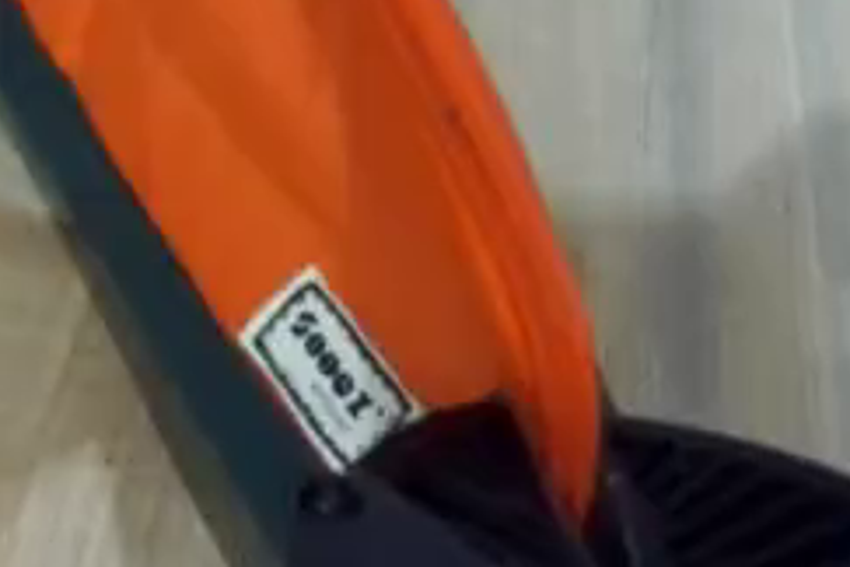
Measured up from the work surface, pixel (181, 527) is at 0.0 in.
